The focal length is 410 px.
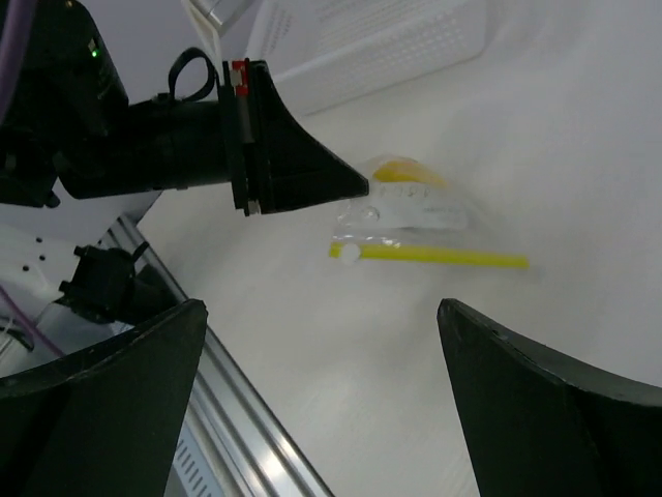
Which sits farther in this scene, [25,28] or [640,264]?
[640,264]

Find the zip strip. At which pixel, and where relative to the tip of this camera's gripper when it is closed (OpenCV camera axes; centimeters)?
(434,256), offset (8.5, -1.7, 17.0)

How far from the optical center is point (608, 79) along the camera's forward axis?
15.48 inches

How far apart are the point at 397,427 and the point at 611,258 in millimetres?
228

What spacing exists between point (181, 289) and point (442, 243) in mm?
429

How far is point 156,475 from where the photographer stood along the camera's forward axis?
0.352 feet

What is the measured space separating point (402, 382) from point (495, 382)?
286 mm

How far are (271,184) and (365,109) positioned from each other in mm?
334

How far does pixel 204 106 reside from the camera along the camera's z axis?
0.843ft

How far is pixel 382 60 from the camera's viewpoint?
489 millimetres

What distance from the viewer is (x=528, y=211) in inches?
14.90

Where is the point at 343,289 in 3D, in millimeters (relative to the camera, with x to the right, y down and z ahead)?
(14, 41, 451)

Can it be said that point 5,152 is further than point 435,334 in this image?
No

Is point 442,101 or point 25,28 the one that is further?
point 442,101

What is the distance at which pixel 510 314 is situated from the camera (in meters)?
0.348

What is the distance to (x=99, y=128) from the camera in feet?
0.737

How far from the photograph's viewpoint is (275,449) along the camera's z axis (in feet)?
1.347

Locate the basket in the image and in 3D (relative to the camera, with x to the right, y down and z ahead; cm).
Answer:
[383,41], at (5.9, -23.6, 45.3)

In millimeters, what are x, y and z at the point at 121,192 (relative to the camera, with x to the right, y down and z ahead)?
(-138, -40, 266)
